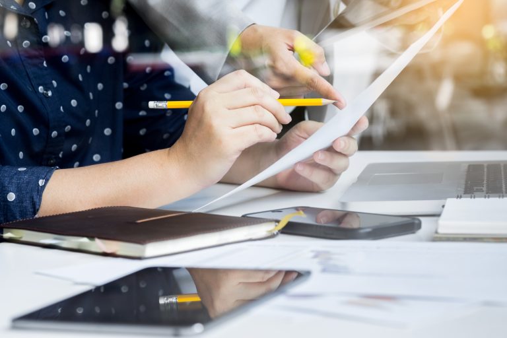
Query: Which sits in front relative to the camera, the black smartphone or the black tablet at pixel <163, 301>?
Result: the black tablet
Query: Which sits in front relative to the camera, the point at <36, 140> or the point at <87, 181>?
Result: the point at <87, 181>
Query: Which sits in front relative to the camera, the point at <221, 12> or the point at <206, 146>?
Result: the point at <206, 146>
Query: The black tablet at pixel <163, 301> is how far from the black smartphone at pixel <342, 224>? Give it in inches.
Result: approx. 9.9 in
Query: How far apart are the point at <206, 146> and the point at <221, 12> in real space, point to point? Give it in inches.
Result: approx. 11.4 in
